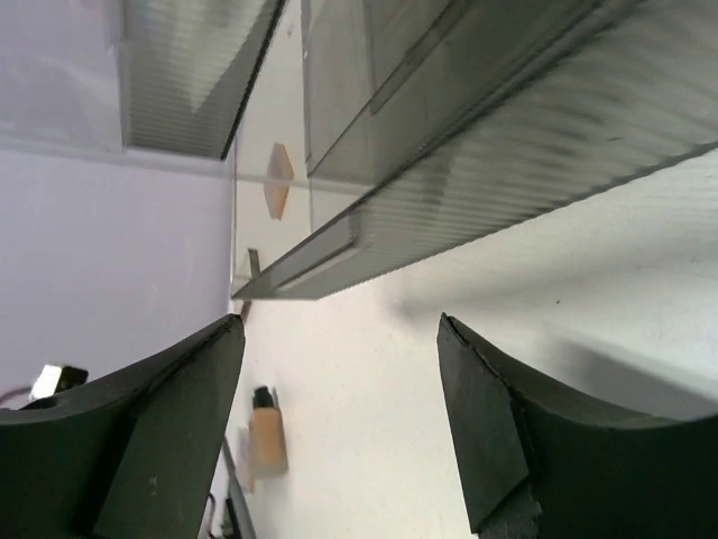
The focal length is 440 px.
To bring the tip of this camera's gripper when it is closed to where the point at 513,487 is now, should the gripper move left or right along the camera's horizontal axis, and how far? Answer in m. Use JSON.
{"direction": "right", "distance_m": 0.034}

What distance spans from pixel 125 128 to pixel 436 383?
0.684ft

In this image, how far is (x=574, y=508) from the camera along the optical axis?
0.061 meters

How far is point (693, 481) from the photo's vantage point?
0.041 meters

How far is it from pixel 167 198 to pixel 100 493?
2.658 ft

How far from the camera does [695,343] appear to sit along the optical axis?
0.127 m

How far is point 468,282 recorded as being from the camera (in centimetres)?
22.0

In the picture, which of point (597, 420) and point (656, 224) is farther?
point (656, 224)

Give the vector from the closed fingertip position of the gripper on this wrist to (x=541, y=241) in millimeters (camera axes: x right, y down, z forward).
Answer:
(81, -31, 30)

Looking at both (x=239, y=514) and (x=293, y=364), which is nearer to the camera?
(x=293, y=364)

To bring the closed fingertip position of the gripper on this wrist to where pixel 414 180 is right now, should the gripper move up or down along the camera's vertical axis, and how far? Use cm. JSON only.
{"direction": "up", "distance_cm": 3.7}

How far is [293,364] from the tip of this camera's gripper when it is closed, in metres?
0.328

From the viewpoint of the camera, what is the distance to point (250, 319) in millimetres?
653

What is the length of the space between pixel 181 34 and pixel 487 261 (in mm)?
159

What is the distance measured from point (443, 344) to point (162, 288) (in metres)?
0.783

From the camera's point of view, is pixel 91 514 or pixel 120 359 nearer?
pixel 91 514

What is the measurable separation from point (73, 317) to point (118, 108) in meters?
0.701

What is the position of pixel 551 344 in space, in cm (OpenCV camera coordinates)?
(7.6, 2.7, 17.3)

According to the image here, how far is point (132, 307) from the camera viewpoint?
2.640ft

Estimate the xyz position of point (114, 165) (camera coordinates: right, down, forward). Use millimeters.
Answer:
(-422, -191, 751)

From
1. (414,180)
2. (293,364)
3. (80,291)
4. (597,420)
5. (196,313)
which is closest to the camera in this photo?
(597,420)

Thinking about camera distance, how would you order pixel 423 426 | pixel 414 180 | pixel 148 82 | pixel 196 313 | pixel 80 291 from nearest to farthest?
pixel 414 180
pixel 148 82
pixel 423 426
pixel 80 291
pixel 196 313

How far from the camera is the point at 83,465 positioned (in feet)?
0.206

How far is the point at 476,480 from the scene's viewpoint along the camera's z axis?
103mm

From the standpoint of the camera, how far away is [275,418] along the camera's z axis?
48.9 centimetres

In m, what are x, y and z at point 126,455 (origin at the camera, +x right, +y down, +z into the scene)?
(-0.040, 0.031, 0.074)
